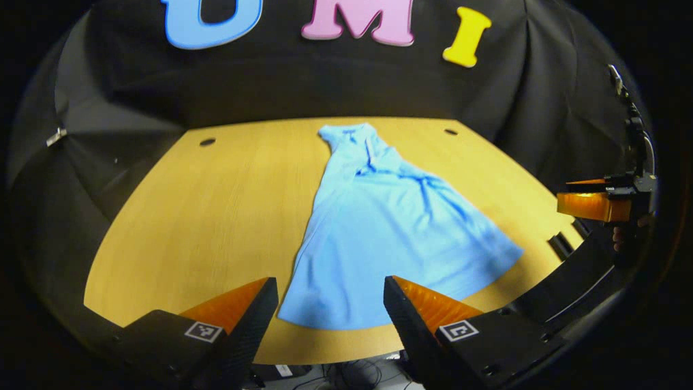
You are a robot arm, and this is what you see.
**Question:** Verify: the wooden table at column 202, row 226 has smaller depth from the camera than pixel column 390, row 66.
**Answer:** Yes.

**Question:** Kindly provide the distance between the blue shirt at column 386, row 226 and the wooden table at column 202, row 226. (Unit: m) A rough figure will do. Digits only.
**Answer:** 0.30

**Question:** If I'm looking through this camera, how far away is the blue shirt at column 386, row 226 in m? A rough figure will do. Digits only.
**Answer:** 0.32

